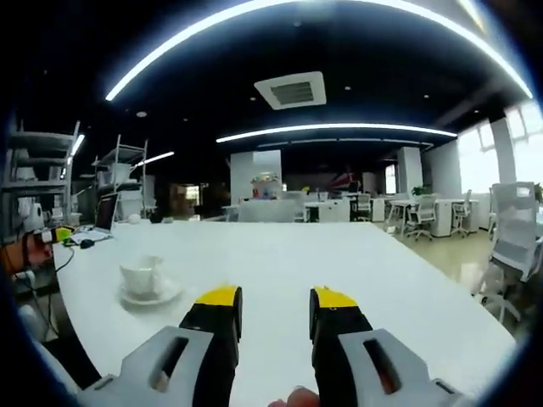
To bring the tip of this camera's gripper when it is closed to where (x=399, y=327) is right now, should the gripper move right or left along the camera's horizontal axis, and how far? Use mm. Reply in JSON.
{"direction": "right", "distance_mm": 162}

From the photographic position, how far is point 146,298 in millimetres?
216

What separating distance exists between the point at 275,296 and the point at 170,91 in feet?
10.325

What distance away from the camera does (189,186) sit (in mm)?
5137

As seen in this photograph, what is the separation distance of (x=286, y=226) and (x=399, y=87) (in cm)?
293.5

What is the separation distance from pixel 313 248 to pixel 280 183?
12.806ft

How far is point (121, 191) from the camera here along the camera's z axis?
2001mm

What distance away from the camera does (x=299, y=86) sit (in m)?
2.132

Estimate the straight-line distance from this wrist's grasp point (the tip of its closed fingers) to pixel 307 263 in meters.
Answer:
0.361

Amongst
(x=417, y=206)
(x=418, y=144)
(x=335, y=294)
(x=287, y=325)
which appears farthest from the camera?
(x=418, y=144)

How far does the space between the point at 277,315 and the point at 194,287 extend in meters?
0.192

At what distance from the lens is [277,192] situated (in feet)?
14.427

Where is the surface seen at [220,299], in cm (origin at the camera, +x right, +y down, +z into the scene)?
(-3.1, 5.2, 8.6)

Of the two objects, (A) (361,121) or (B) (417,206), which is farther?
(A) (361,121)

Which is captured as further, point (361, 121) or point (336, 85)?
point (361, 121)

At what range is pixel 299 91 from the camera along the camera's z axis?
7.418 ft

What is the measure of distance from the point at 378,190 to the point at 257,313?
5.934 meters

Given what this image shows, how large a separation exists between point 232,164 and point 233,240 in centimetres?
502.5

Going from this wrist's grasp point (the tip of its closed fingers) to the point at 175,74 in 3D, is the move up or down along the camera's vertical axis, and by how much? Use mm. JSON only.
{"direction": "up", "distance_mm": 1881}

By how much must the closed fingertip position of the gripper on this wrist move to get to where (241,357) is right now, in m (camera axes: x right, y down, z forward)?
(-0.052, 0.125, 0.025)

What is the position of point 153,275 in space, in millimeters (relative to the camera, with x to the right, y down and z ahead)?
(-206, 119, 236)

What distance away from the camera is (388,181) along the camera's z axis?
5.068 meters

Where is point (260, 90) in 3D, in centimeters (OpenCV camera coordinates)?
(-22.6, -166.4, 221.0)

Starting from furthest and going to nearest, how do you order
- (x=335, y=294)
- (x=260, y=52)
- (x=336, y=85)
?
1. (x=336, y=85)
2. (x=260, y=52)
3. (x=335, y=294)

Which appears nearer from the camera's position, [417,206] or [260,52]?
[260,52]

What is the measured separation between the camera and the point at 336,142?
16.875 ft

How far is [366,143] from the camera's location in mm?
5036
